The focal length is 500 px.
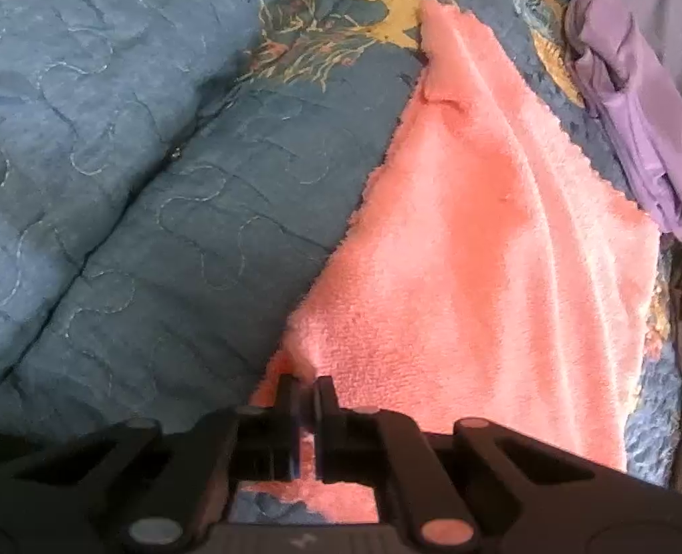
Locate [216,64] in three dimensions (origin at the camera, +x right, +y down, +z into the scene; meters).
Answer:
(-0.055, -0.097, 0.209)

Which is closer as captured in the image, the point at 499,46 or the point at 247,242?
the point at 247,242

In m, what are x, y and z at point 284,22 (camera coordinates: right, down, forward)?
(-0.030, -0.145, 0.257)

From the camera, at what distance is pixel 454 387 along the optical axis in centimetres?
20.8

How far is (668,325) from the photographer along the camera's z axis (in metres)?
0.430

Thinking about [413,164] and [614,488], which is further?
[413,164]

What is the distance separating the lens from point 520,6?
14.33 inches

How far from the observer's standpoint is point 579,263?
28.0 centimetres

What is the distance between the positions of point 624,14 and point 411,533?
1.798 ft

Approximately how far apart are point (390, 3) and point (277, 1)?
0.098 m

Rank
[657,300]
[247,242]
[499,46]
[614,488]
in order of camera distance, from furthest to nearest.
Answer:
[657,300], [499,46], [247,242], [614,488]

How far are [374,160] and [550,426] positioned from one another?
166mm

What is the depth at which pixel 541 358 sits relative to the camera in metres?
0.246

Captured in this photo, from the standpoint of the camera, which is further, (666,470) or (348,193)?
(666,470)

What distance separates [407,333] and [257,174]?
0.302 feet

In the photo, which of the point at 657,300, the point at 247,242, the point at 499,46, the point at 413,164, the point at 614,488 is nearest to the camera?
the point at 614,488

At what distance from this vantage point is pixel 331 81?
24.5 cm

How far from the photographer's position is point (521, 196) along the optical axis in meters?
0.259

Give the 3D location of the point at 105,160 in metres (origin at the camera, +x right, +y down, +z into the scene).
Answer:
(-0.089, -0.044, 0.171)

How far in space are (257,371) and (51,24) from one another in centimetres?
15.3

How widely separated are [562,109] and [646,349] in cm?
21.5

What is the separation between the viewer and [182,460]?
0.077m

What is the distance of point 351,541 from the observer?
0.059 metres
